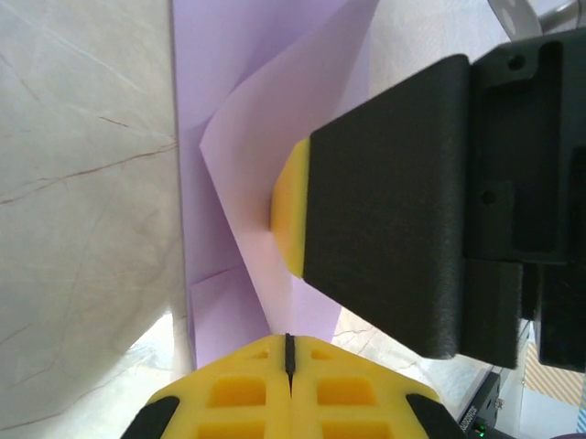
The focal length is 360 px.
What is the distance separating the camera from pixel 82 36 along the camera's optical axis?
7.9 cm

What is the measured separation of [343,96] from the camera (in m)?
0.149

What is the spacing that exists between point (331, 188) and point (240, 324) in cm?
6.3

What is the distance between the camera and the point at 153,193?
0.095 meters

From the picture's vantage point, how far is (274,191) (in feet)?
0.386

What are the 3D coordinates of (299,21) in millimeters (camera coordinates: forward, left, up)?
(126, -4, 70)

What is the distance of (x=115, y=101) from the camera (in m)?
0.085

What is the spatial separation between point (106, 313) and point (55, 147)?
0.041m

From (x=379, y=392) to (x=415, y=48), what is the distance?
0.597 feet

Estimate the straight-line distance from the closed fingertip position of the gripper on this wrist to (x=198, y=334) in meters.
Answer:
0.034

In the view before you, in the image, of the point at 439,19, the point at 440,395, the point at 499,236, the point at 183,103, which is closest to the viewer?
the point at 499,236

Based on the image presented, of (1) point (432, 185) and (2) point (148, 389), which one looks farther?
(2) point (148, 389)

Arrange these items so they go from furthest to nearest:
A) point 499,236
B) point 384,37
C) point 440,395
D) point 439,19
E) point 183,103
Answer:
point 440,395, point 439,19, point 384,37, point 183,103, point 499,236

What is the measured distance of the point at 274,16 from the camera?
0.117m

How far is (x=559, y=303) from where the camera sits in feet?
0.257

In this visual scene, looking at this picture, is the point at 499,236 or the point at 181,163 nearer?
the point at 499,236

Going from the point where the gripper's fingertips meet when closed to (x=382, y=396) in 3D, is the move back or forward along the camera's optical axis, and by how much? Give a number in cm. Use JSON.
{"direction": "back", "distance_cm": 2.9}

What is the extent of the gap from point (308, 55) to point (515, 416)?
0.674 metres

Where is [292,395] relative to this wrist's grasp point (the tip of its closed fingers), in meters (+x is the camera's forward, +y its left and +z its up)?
(-0.029, 0.000, 0.004)

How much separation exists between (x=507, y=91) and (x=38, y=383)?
0.118 meters

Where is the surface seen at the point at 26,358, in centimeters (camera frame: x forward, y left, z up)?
(7.8, 5.8, -3.0)

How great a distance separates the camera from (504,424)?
499 millimetres

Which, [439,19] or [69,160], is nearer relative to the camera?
[69,160]

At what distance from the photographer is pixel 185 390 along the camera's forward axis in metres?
0.065

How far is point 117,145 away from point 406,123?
0.219 feet

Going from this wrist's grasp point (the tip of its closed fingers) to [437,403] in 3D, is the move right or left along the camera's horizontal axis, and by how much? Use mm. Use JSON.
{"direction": "right", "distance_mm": 25}

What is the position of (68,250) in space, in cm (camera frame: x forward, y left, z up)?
(8.2, 5.0, -0.7)
